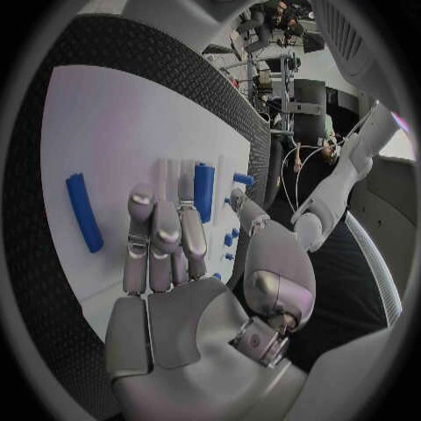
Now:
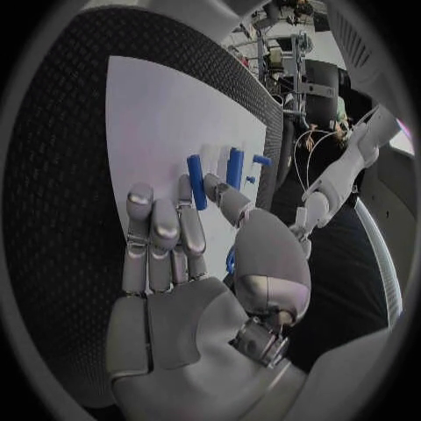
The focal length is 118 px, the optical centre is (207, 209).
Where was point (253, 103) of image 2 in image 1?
[235, 116]
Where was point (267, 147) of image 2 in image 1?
[253, 166]
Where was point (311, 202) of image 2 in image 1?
[302, 224]
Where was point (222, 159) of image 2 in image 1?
[191, 177]
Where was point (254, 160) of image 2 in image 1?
[235, 178]
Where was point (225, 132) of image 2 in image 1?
[195, 145]
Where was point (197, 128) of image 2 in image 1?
[155, 139]
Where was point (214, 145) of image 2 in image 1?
[179, 159]
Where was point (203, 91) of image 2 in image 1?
[166, 96]
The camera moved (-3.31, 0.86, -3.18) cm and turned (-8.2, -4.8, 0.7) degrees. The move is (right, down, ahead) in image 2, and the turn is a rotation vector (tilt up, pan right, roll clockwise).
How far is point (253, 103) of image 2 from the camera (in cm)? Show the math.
Same point in image 1: (235, 116)
Lens distortion: too large to triangulate
Estimated depth ≈ 21.9 cm
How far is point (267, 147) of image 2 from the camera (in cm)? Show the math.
Same point in image 1: (253, 166)
Lens distortion: too large to triangulate
Estimated depth ≈ 35.4 cm
